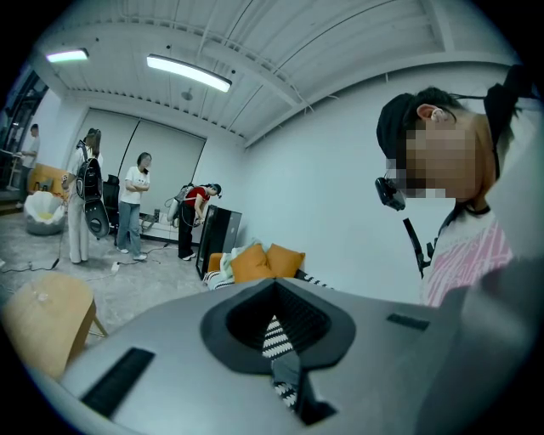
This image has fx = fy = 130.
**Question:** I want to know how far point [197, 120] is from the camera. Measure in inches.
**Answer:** roughly 81 inches

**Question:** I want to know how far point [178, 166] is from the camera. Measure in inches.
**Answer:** roughly 85 inches

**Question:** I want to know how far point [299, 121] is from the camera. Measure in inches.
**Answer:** roughly 60 inches

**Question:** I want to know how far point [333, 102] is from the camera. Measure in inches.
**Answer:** roughly 43 inches

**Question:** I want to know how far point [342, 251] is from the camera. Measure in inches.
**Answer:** roughly 33 inches

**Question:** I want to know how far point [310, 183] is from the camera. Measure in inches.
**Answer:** roughly 47 inches

